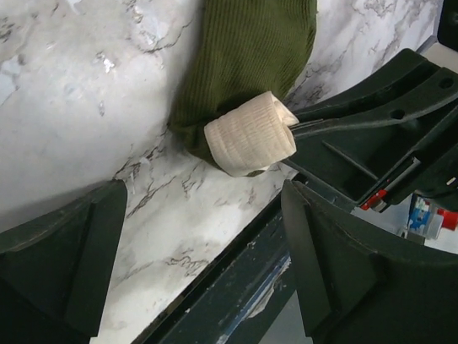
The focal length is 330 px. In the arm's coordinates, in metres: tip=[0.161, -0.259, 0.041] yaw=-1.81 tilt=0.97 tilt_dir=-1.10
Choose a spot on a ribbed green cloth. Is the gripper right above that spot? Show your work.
Ribbed green cloth: at (258, 35)
Where the gripper would land: (156, 170)
Gap right in the image ≈ 0.056 m
Gap up in the image ≈ 0.066 m
Image right, in the arm's axes = (cos(yaw), sin(yaw)) = (cos(-1.81), sin(-1.81)) = (-0.237, -0.972)
Image up, in the arm's axes = (-sin(yaw), cos(yaw)) = (0.972, -0.237)
Move = gap right × image right + gap up × image up = 0.056 × (-0.237, -0.972) + 0.066 × (0.972, -0.237) = (0.051, -0.070) m
New position = tip + move = (0.161, -0.259) + (0.051, -0.070) = (0.212, -0.329) m
Distance to move = √(0.051² + (-0.070)²) = 0.087 m
Lined up (within 0.02 m)? 0.087 ≥ 0.02, so no
